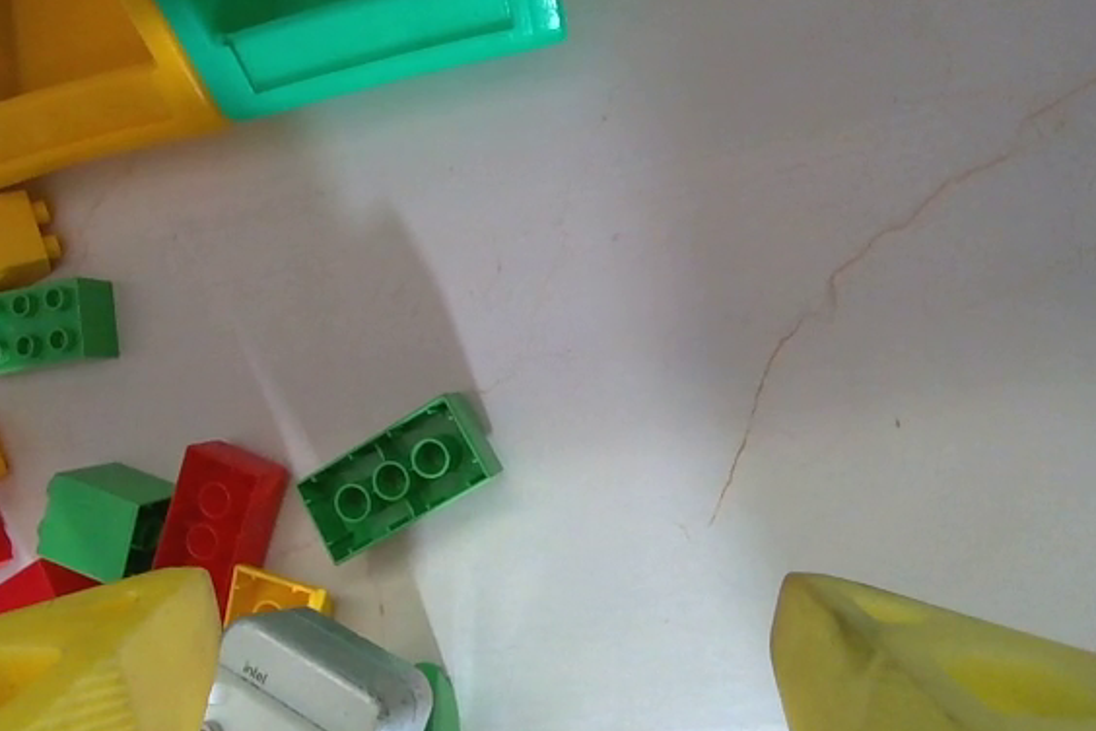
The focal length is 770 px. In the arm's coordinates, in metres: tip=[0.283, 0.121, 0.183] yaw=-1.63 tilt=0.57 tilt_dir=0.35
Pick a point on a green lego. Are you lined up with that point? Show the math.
Green lego: pixel (436, 453)
Spot straight below the gripper: (617, 462)
Error right in the picture ~ -0.058 m
Error up in the picture ~ 0.003 m
Picture right, in the arm's axes = (cos(yaw), sin(yaw)) = (cos(-1.63), sin(-1.63)) = (-0.059, -0.998)
Picture up, in the arm's axes = (-sin(yaw), cos(yaw)) = (0.998, -0.059)
Move = error right * picture right + error up * picture up = -0.058 * (-0.059, -0.998) + 0.003 * (0.998, -0.059) = (0.006, 0.058) m
Target = tip + move = (0.283, 0.121) + (0.006, 0.058) = (0.289, 0.179) m
Distance to move = sqrt(0.006**2 + 0.058**2) = 0.058 m
Lined up (within 0.02 m)? 0.058 >= 0.02, so no
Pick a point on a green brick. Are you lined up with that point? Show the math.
Green brick: pixel (107, 510)
Spot straight below the gripper: (617, 462)
Error right in the picture ~ -0.178 m
Error up in the picture ~ -0.021 m
Picture right, in the arm's axes = (cos(yaw), sin(yaw)) = (cos(-1.63), sin(-1.63)) = (-0.059, -0.998)
Picture up, in the arm's axes = (-sin(yaw), cos(yaw)) = (0.998, -0.059)
Move = error right * picture right + error up * picture up = -0.178 * (-0.059, -0.998) + (-0.021) * (0.998, -0.059) = (-0.010, 0.179) m
Target = tip + move = (0.283, 0.121) + (-0.010, 0.179) = (0.273, 0.300) m
Distance to move = sqrt((-0.010)**2 + 0.179**2) = 0.179 m
Lined up (within 0.02 m)? 0.179 >= 0.02, so no
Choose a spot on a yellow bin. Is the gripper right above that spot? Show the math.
Yellow bin: pixel (26, 59)
Spot straight below the gripper: (617, 462)
Error right in the picture ~ -0.244 m
Error up in the picture ~ 0.160 m
Picture right, in the arm's axes = (cos(yaw), sin(yaw)) = (cos(-1.63), sin(-1.63)) = (-0.059, -0.998)
Picture up, in the arm's axes = (-sin(yaw), cos(yaw)) = (0.998, -0.059)
Move = error right * picture right + error up * picture up = -0.244 * (-0.059, -0.998) + 0.160 * (0.998, -0.059) = (0.174, 0.234) m
Target = tip + move = (0.283, 0.121) + (0.174, 0.234) = (0.457, 0.355) m
Distance to move = sqrt(0.174**2 + 0.234**2) = 0.292 m
Lined up (within 0.02 m)? 0.292 >= 0.02, so no
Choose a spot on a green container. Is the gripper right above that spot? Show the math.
Green container: pixel (432, 4)
Spot straight below the gripper: (617, 462)
Error right in the picture ~ -0.053 m
Error up in the picture ~ 0.142 m
Picture right, in the arm's axes = (cos(yaw), sin(yaw)) = (cos(-1.63), sin(-1.63)) = (-0.059, -0.998)
Picture up, in the arm's axes = (-sin(yaw), cos(yaw)) = (0.998, -0.059)
Move = error right * picture right + error up * picture up = -0.053 * (-0.059, -0.998) + 0.142 * (0.998, -0.059) = (0.145, 0.045) m
Target = tip + move = (0.283, 0.121) + (0.145, 0.045) = (0.428, 0.166) m
Distance to move = sqrt(0.145**2 + 0.045**2) = 0.152 m
Lined up (within 0.02 m)? 0.152 >= 0.02, so no
